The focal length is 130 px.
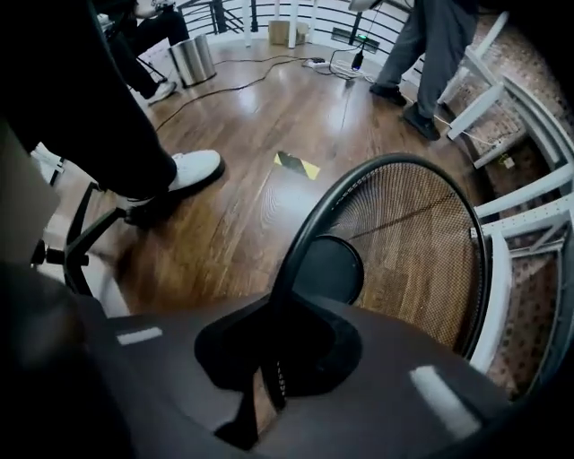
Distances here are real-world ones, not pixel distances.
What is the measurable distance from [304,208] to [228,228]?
0.203 meters

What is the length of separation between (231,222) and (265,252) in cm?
11.2

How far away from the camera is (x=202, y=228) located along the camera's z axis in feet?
1.029

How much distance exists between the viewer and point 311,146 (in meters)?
0.411

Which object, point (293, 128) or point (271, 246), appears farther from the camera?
point (293, 128)

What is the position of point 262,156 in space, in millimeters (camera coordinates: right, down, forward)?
(-80, -217, 381)

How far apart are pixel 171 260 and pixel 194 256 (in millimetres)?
72

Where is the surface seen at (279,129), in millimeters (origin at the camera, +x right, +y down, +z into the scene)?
(-33, -346, 416)

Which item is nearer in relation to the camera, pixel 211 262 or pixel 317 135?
pixel 211 262

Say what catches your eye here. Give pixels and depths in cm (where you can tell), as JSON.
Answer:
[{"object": "mesh wastebasket", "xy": [413, 270]}, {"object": "floor", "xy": [261, 134], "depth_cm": 40.3}]

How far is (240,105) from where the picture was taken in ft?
1.426

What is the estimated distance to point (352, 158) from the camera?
421 millimetres

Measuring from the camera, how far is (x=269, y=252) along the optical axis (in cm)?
32.0

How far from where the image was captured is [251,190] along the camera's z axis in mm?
351

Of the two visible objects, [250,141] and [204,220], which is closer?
[204,220]

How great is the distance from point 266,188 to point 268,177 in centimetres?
3.5

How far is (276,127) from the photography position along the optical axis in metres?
0.417

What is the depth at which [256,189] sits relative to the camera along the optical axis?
0.353 m
